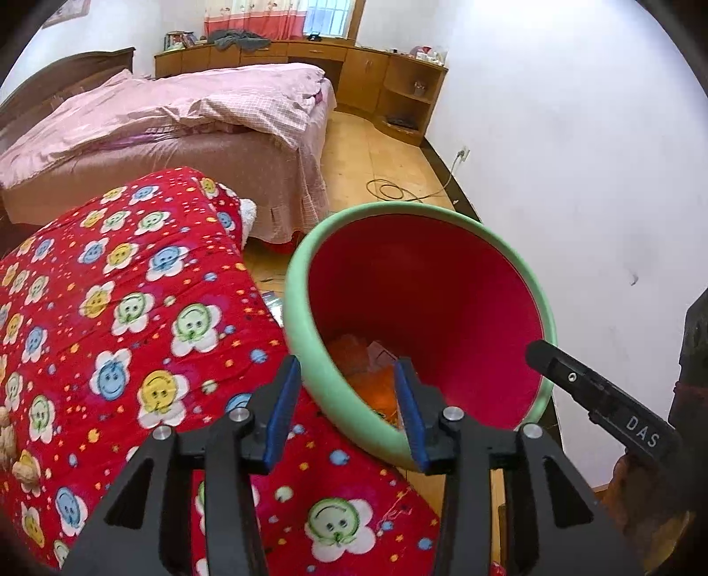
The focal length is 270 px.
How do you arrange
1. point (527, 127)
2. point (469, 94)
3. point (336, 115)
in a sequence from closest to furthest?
point (527, 127) < point (469, 94) < point (336, 115)

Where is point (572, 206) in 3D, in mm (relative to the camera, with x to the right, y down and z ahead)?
(737, -289, 648)

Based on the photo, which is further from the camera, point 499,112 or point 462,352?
point 499,112

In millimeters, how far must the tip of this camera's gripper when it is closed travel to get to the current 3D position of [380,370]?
269

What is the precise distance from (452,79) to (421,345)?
211.2 cm

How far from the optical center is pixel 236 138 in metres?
0.612

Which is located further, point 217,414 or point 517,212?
point 517,212

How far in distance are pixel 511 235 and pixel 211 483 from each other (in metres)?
1.222

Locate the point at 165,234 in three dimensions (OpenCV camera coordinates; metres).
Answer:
(-0.169, -0.054, 0.202)

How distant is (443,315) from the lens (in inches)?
13.49

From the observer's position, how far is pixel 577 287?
0.634m

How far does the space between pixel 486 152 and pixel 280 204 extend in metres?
1.114

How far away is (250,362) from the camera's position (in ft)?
0.487

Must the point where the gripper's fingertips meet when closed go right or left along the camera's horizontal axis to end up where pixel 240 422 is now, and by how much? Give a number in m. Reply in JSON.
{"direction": "left", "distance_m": 0.033}

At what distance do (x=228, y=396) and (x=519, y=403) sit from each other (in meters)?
0.228

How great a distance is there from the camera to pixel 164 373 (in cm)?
13.3

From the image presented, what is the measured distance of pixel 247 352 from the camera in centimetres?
15.1

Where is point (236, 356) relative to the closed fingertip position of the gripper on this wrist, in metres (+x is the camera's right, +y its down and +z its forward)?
(-0.068, 0.003, 0.019)

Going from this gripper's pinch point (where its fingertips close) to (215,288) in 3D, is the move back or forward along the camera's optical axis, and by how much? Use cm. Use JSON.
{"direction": "forward", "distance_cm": 4.4}

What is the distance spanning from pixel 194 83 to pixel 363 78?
5.873 ft

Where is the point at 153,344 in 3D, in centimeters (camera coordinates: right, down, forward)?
(-13.0, 3.4, 14.2)

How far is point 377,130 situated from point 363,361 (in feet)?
8.093

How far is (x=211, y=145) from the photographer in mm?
606

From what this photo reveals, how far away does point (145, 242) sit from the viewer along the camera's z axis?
0.635ft

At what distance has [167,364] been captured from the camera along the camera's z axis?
0.137 metres

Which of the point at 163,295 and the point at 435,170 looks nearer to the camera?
the point at 163,295

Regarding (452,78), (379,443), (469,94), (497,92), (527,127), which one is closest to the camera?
(379,443)
